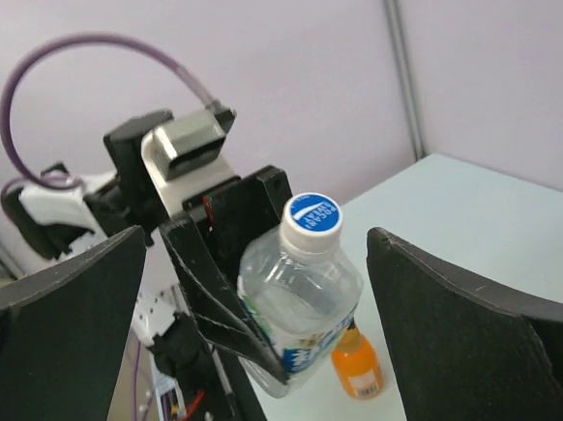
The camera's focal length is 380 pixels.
Q1. Gripper aimed at the blue-white label at [314, 212], within 24 mm? Return a boolean.
A1. false

Q2. I need to center on the bottle at [353, 357]. Shift left or right?
A2. right

Q3. I need the approach-axis distance from the fingertips to the bottle at [353, 357]. Give it in mm.
A3. 62

